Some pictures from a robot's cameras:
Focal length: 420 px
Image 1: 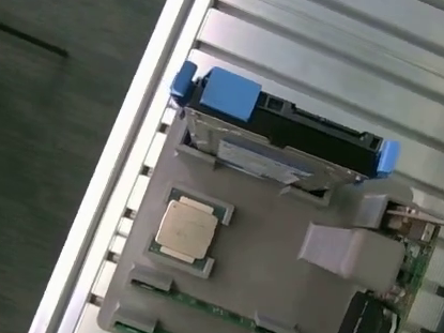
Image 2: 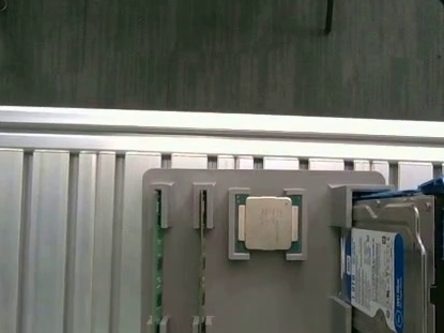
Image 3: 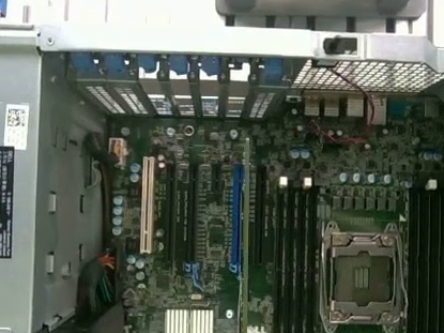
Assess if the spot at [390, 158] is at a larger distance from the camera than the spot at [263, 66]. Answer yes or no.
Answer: Yes.
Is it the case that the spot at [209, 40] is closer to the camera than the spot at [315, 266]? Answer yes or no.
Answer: Yes.
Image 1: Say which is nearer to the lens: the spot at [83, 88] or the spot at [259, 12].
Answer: The spot at [259, 12].
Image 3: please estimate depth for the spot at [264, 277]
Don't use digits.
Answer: Fifteen inches.
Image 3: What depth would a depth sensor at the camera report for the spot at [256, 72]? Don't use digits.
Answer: Eleven inches.
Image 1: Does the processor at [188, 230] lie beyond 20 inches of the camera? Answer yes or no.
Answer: No.
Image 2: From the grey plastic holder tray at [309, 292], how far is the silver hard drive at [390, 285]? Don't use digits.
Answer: Four inches.
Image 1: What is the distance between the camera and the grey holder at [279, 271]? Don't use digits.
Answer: Fourteen inches.
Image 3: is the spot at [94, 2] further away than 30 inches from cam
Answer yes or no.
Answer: No.
